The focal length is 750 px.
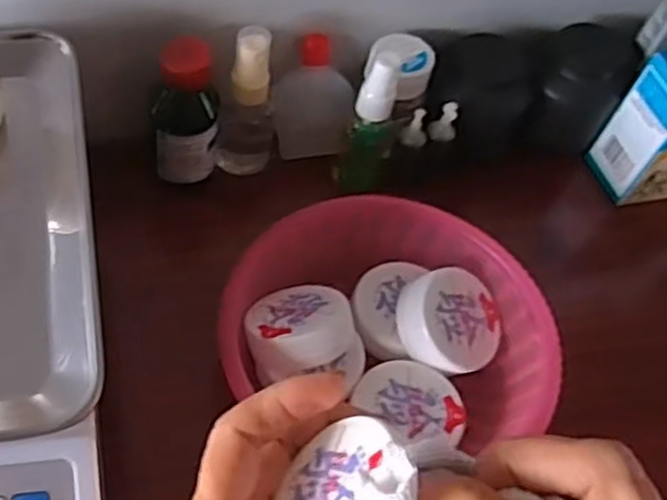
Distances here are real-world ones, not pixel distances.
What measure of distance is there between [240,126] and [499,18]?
0.272m

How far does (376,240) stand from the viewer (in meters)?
0.466

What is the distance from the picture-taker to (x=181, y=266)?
1.953ft

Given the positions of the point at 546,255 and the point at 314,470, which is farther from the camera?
the point at 546,255

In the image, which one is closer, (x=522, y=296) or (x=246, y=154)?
(x=522, y=296)

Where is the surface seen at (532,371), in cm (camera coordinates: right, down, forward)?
(10.0, 6.4, 41.7)

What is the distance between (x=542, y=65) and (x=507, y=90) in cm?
2.5

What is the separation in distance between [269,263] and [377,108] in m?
0.116

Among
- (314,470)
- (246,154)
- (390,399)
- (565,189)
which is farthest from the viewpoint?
(565,189)

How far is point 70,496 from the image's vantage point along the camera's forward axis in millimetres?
303

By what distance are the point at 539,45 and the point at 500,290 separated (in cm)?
16.3

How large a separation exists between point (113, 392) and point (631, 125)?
41.3 centimetres

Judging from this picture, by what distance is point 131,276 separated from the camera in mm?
595

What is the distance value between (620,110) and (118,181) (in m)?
0.342

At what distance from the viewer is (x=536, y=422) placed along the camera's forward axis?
1.281ft

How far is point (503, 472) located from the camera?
23.4cm

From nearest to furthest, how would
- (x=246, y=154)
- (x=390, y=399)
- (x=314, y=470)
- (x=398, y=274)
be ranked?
(x=314, y=470) → (x=390, y=399) → (x=398, y=274) → (x=246, y=154)

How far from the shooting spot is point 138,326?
0.598 meters

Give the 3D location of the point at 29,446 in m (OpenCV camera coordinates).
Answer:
(-0.129, 0.085, 0.301)

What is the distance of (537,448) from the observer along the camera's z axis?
232 millimetres

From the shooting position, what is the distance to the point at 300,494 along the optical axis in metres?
0.264

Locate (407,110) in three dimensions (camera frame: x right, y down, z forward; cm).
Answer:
(4.1, -8.4, 48.3)
